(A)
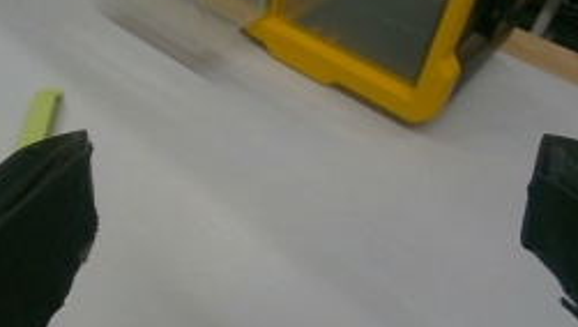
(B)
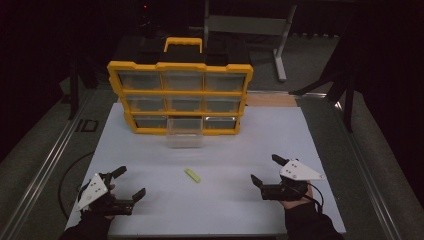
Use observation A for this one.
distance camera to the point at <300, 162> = 30 centimetres
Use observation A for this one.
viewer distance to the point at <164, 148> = 29 centimetres
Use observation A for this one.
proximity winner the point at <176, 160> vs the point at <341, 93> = The point at <176, 160>
